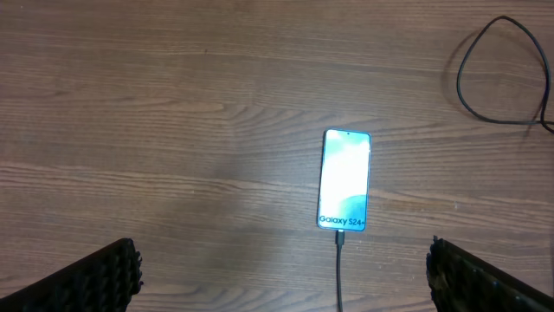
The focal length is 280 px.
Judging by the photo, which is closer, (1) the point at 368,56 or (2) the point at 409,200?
(2) the point at 409,200

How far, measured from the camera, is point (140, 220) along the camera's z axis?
1.404 feet

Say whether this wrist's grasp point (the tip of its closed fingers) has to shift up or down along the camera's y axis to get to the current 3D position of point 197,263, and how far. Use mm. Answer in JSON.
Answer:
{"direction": "down", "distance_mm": 127}

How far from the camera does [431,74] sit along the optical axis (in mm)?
489

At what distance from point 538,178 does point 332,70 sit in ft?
1.289

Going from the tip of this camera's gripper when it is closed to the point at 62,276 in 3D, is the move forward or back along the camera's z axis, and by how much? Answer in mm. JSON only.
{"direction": "back", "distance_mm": 28}

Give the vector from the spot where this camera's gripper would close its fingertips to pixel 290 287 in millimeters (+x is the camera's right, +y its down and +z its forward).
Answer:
(20, 164, 329)

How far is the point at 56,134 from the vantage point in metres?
0.441

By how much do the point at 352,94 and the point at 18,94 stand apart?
0.545 m

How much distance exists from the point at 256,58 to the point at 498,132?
1.422ft

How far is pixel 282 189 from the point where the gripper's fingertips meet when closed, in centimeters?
35.0

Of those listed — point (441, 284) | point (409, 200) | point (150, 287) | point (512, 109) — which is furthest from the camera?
point (512, 109)

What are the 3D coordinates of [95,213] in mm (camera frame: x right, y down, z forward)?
(-278, 87, 426)

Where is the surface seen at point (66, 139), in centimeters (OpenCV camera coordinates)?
(-33.4, -2.8, 44.1)

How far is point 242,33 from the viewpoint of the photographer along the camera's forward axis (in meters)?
0.484

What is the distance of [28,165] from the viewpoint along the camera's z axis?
1.418ft

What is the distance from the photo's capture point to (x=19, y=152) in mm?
435

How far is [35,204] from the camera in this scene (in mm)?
424

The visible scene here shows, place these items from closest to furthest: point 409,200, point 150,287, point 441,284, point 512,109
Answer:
point 441,284, point 150,287, point 409,200, point 512,109

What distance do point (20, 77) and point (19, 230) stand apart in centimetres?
24.3

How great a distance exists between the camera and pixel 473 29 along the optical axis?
508 mm

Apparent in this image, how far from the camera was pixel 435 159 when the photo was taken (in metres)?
0.466

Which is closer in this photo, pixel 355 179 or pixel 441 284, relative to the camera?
pixel 441 284

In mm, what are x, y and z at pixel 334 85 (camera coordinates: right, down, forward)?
(96, -121, 477)

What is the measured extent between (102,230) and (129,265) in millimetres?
404

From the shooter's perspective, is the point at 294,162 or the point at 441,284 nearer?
the point at 441,284

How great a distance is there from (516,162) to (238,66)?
0.498 meters
